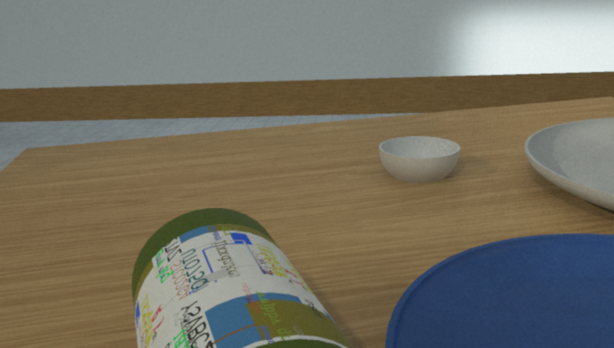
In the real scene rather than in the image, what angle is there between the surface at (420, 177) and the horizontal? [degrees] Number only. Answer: 57
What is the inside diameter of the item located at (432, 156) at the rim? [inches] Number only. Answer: 2.0
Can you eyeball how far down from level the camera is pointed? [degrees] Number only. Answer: 19
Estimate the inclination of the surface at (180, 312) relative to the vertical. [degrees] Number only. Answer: 58
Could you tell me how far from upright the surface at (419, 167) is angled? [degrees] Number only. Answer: 12
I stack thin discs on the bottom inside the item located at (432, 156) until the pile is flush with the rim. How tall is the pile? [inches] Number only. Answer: 0.6
